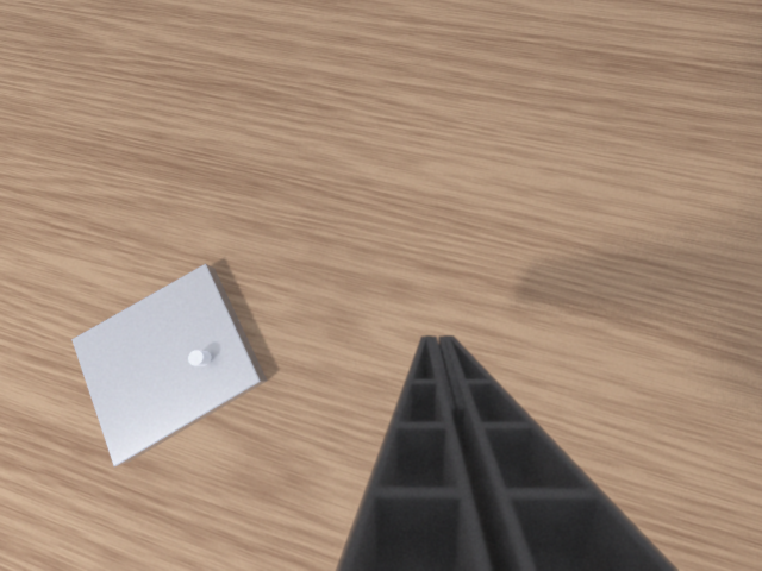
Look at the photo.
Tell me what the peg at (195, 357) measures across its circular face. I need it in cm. 0.7
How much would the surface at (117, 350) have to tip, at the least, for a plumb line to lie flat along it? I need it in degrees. 90
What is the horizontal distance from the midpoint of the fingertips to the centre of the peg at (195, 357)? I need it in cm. 10.1
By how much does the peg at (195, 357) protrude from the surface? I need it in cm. 0.7
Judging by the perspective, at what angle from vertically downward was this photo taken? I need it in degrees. 14
